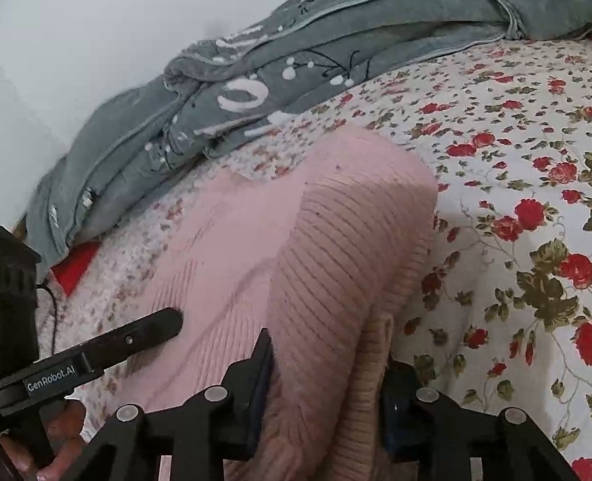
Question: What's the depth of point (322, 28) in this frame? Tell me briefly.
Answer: Roughly 37.5 cm.

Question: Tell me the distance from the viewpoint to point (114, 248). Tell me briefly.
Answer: I'd say 69.2 cm.

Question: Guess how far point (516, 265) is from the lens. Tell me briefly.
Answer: It's about 11.0 cm away.

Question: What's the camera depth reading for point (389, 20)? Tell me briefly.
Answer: The depth is 33.4 cm.

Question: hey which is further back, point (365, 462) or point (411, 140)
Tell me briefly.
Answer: That's point (411, 140).

